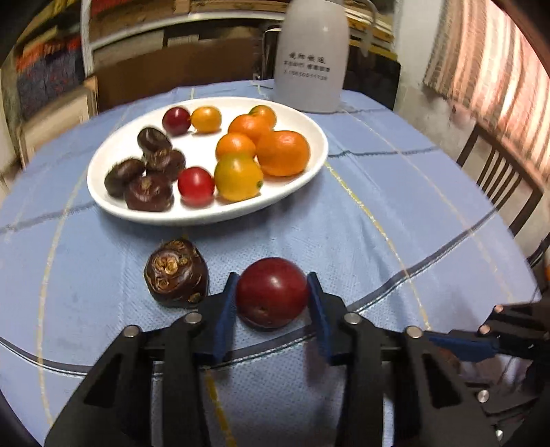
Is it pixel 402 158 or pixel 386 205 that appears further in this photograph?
pixel 402 158

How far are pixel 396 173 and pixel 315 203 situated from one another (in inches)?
5.67

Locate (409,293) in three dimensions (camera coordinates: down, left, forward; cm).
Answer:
(5.1, -10.5, 13.1)

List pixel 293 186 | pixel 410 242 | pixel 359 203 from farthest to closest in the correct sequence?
pixel 359 203 → pixel 410 242 → pixel 293 186

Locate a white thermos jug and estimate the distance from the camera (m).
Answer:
(311, 58), 0.271 m

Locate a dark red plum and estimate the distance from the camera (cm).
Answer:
[272, 292], 9.7 cm

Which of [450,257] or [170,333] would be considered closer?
[170,333]

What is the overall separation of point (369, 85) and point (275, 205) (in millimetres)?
1551

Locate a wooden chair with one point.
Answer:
[498, 179]

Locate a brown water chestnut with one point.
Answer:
[176,273]

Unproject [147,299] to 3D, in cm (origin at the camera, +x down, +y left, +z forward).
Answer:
(4.8, 8.2, 11.6)

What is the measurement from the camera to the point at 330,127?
31.0 cm

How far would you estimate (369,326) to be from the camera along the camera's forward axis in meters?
0.07

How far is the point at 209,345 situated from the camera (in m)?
0.07

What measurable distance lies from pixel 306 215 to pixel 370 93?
152.0 centimetres

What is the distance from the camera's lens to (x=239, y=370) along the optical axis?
3.81 inches

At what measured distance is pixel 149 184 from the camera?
0.461 feet

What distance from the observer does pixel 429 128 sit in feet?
3.37

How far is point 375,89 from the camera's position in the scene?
1134 mm

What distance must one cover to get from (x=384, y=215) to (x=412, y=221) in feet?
0.12

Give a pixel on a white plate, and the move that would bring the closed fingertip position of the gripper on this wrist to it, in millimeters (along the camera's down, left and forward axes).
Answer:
[303,119], offset (-169, -39, 108)

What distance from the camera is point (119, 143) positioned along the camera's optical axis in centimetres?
19.5
